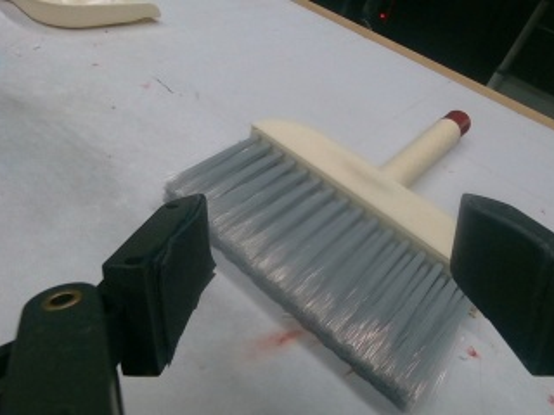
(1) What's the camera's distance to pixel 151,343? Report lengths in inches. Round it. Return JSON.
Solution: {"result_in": 3}
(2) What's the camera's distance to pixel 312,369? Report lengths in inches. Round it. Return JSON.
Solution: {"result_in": 6}
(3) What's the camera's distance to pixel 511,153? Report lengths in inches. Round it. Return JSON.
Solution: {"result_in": 12}
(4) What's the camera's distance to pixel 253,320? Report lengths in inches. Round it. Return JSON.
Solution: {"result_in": 6}
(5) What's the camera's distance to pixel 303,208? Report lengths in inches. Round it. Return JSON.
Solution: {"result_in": 8}
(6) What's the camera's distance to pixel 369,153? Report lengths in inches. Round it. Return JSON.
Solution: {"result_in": 11}
